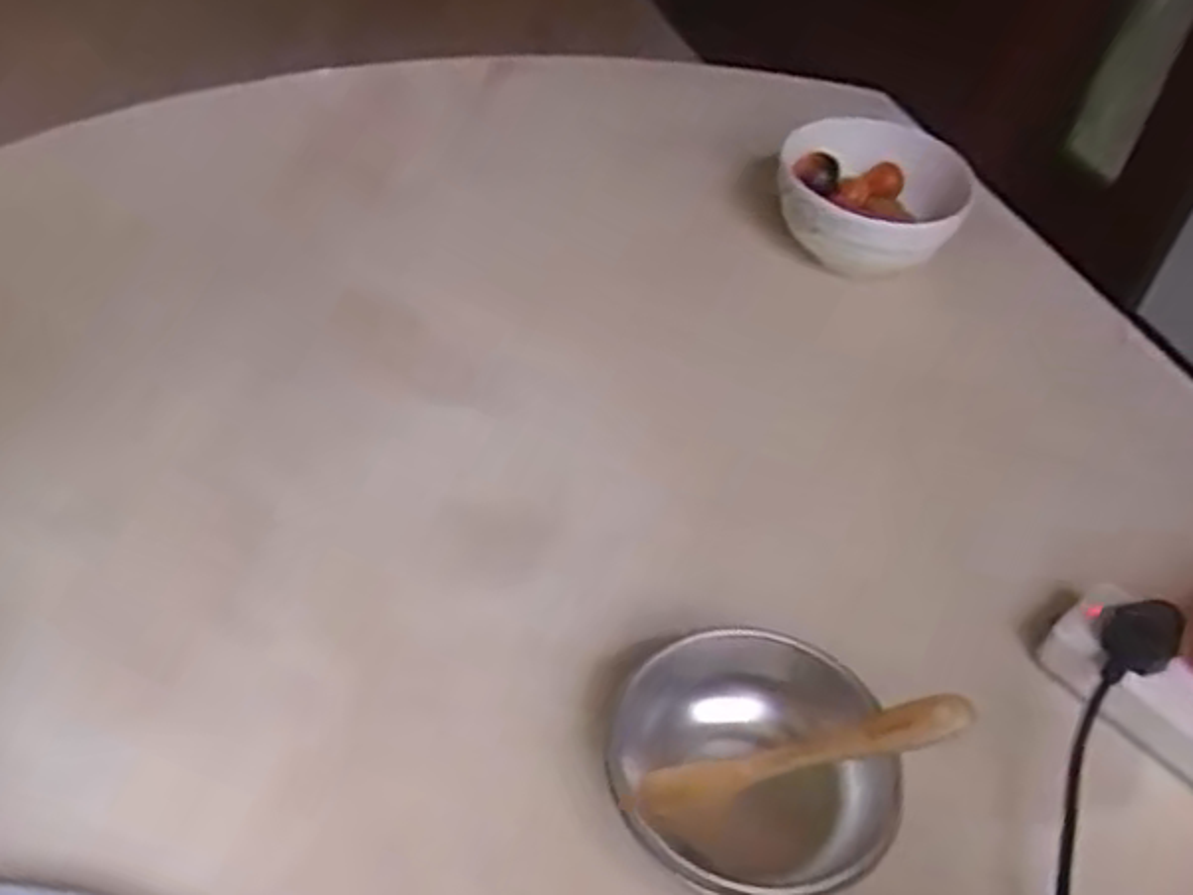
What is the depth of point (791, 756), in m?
0.470
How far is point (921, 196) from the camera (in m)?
0.741
